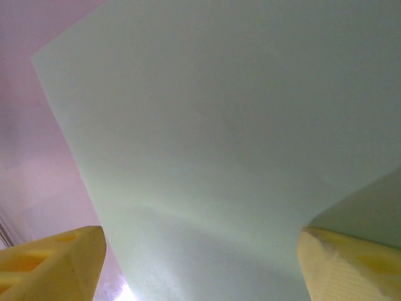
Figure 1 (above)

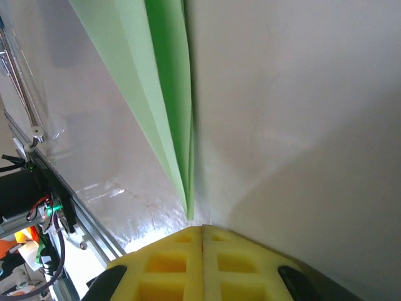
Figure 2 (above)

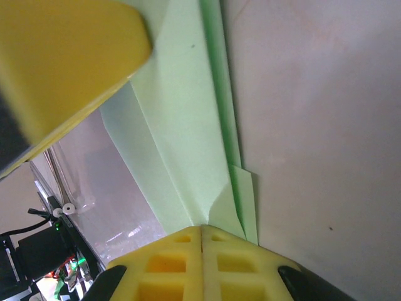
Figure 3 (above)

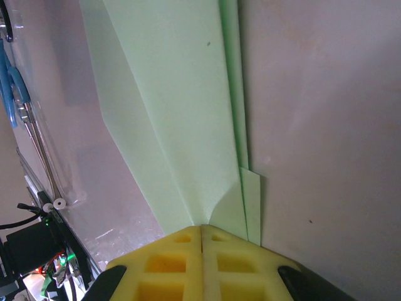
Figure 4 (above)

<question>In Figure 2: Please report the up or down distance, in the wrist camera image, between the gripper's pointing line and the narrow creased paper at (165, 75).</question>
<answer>Up by 2.3 inches</answer>
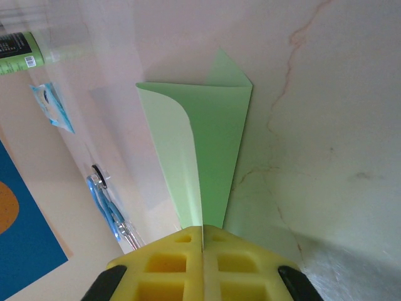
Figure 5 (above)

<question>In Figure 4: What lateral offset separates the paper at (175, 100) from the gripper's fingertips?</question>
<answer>Left by 0.4 inches</answer>
